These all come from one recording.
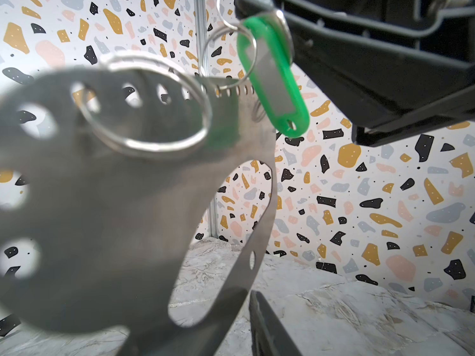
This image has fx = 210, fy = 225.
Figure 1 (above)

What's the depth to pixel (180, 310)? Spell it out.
forty-six centimetres

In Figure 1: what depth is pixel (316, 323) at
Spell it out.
forty-three centimetres

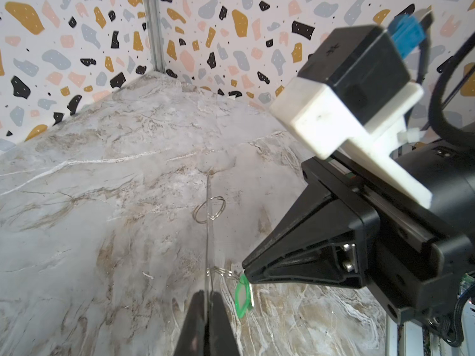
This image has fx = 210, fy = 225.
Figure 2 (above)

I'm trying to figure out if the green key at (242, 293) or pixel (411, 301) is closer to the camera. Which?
pixel (411, 301)

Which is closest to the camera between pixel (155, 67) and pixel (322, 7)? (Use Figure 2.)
pixel (322, 7)

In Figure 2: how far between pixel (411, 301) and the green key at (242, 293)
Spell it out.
ten centimetres

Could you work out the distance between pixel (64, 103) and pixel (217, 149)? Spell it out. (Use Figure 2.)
forty centimetres

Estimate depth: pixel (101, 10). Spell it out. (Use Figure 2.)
forty-nine centimetres

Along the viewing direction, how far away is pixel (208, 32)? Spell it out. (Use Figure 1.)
eighty centimetres

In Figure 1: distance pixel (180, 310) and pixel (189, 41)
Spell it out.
eighty-three centimetres

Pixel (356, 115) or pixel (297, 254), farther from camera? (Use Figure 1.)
pixel (297, 254)

